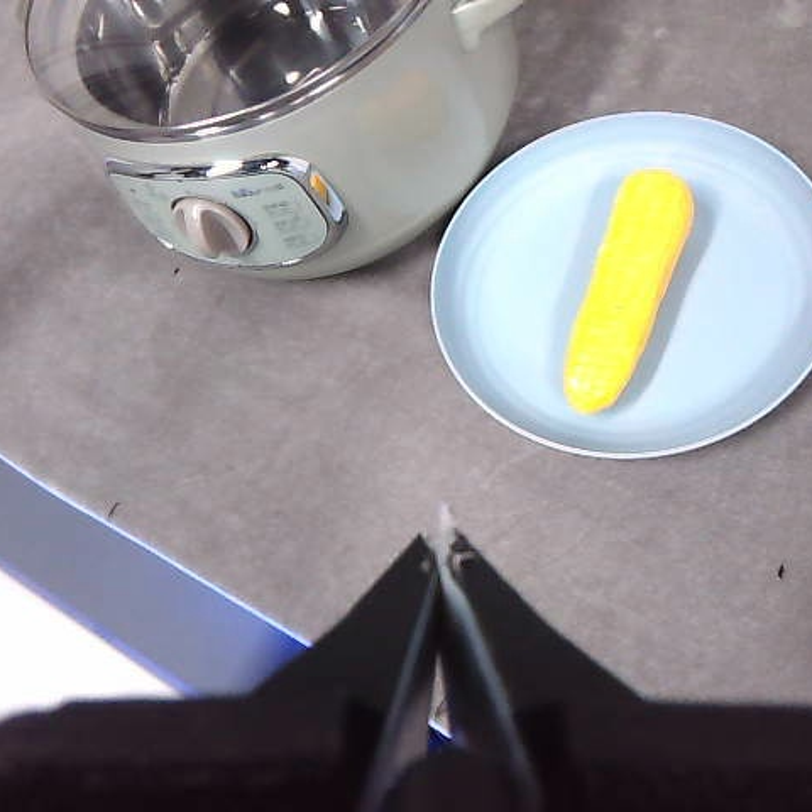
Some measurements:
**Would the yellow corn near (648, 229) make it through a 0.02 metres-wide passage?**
no

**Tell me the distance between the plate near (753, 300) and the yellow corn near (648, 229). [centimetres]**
Estimated: 6.5 centimetres.

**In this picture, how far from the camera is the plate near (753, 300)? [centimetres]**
Its depth is about 38.2 centimetres.

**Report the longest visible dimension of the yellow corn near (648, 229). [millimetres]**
It comes to about 129 millimetres.

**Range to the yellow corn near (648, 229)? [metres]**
Maybe 0.372 metres.

